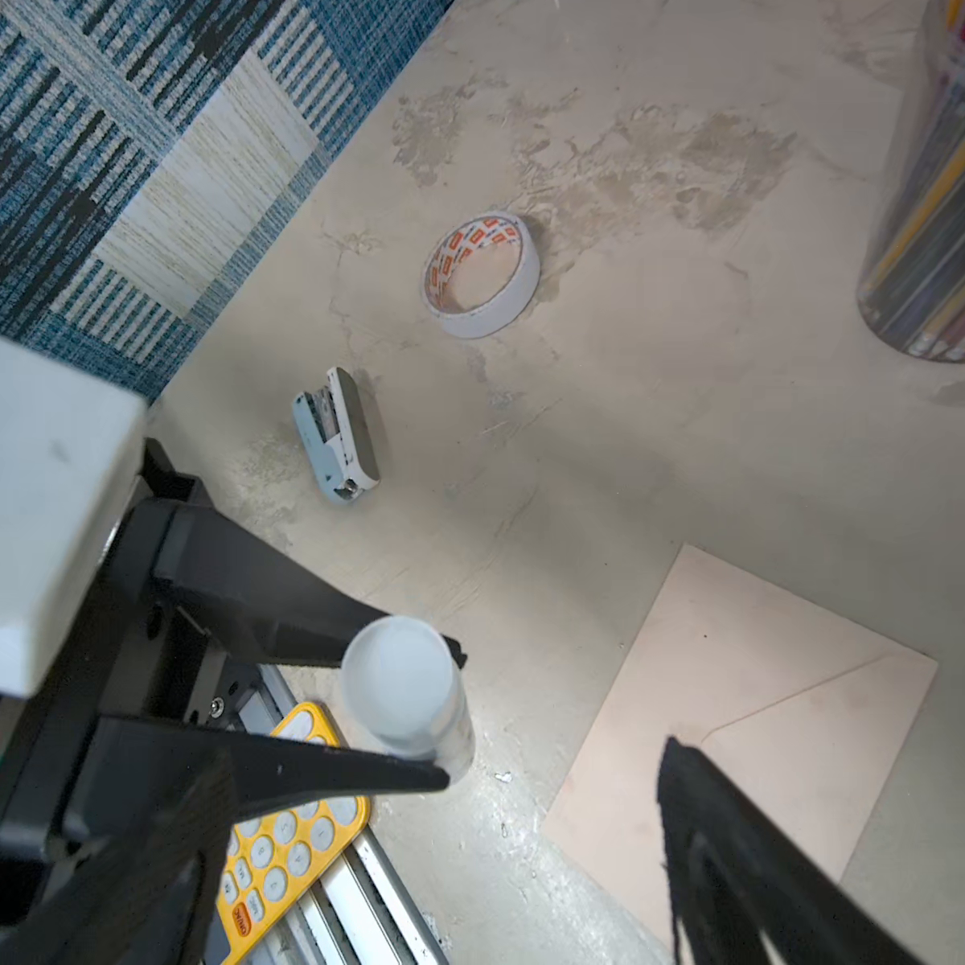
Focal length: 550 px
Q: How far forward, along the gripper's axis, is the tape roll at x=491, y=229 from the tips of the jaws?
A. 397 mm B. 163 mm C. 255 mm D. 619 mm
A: A.
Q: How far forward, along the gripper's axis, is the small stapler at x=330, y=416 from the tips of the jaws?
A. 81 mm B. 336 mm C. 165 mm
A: B.
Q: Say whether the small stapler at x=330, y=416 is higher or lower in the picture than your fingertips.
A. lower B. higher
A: B.
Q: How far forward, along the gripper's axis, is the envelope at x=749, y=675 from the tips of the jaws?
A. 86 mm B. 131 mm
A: B.
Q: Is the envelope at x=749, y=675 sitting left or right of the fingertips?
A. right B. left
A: A.
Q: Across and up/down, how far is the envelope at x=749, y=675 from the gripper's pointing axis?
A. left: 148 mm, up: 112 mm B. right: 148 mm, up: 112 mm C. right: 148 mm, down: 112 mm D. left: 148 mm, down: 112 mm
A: C.
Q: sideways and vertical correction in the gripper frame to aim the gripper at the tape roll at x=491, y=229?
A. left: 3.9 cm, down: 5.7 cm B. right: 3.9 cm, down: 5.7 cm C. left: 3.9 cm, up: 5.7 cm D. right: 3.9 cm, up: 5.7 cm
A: D.
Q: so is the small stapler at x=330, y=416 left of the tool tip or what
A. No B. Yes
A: B.
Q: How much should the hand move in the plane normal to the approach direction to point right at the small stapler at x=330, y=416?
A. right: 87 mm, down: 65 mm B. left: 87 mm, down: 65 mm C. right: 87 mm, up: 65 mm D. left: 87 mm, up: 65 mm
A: B.
